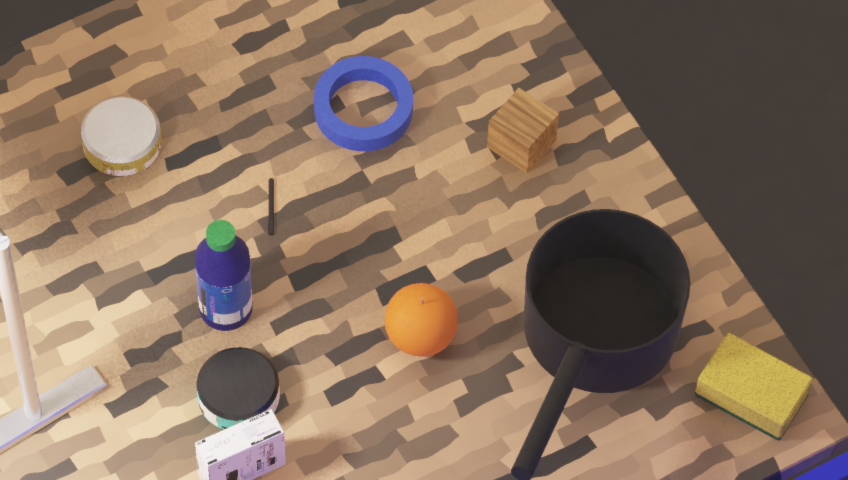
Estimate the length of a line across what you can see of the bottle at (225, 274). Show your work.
True size ≈ 5.5 cm
Opposite edges: (196, 277), (250, 273)
Size in pixels = √((250 − 196)² + (277 − 273)²) = 54 px
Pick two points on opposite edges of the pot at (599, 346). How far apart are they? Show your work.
True size ≈ 15.2 cm
Opposite edges: (527, 341), (673, 352)
Size in pixels = √((673 − 527)² + (352 − 341)²) = 146 px
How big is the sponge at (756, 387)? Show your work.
True size ≈ 10.4 cm
Opposite edges: (709, 362), (798, 410)
Size in pixels = √((798 − 709)² + (410 − 362)²) = 101 px
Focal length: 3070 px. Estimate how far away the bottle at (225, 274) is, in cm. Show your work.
Distance from the camera = focal length × true size ÷ size in pixels = 3070 × 5.5 ÷ 54 = 312.7 cm
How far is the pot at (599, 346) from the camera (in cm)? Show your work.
Distance from the camera = focal length × true size ÷ size in pixels = 3070 × 15.2 ÷ 146 = 319.6 cm
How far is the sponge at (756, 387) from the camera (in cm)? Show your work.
Distance from the camera = focal length × true size ÷ size in pixels = 3070 × 10.4 ÷ 101 = 316.1 cm
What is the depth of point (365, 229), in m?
3.299
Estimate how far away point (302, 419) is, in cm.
318.4
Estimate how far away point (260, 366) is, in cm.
317.4
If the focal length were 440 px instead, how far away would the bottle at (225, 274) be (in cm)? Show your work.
Distance from the camera = focal length × true size ÷ size in pixels = 440 × 5.5 ÷ 54 = 44.8 cm
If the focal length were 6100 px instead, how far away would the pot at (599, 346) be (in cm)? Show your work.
Distance from the camera = focal length × true size ÷ size in pixels = 6100 × 15.2 ÷ 146 = 635.1 cm
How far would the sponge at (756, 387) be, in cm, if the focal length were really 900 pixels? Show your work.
Distance from the camera = focal length × true size ÷ size in pixels = 900 × 10.4 ÷ 101 = 92.7 cm
